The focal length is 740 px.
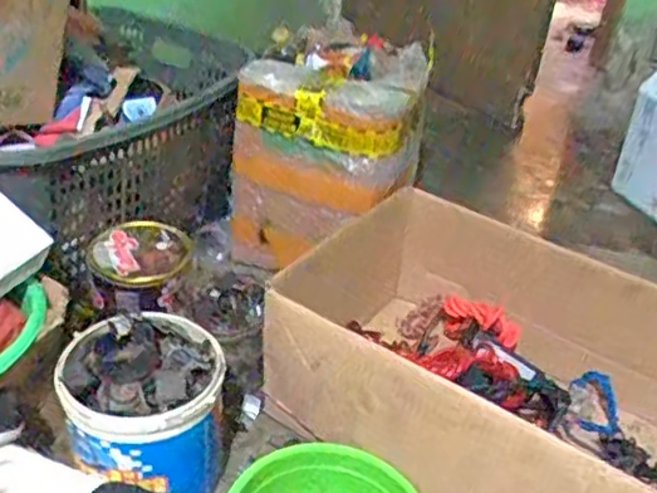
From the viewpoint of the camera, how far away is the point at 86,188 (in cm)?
103.7

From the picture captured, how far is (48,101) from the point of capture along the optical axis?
1.005 meters

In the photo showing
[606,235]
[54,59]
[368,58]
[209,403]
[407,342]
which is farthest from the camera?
[606,235]

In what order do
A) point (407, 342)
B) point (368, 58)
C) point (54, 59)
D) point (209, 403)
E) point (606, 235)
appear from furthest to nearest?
point (606, 235) > point (368, 58) > point (407, 342) > point (54, 59) > point (209, 403)

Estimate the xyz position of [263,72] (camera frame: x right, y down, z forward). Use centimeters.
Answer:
(-10.0, -26.5, 112.4)

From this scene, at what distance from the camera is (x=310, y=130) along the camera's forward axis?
1.144 meters

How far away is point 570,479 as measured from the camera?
72.6cm

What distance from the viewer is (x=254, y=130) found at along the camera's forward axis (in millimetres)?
1181

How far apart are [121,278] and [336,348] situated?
342 mm

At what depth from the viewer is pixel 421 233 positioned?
116.8cm

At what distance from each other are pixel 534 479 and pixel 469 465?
71 millimetres

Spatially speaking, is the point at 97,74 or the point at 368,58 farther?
the point at 368,58

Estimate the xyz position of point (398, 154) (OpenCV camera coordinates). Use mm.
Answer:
(106, -139, 1124)

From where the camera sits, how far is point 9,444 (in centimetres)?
78.3

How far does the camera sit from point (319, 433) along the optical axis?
36.71 inches

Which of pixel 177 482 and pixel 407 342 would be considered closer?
pixel 177 482

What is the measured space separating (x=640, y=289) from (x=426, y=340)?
30.6 cm

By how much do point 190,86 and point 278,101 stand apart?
7.18 inches

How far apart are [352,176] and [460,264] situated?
0.711ft

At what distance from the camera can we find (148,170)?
4.129 feet

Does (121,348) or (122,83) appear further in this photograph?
(122,83)

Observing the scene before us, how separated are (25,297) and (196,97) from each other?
1.669 ft

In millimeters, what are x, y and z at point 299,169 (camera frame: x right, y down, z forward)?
(-46, -123, 1181)
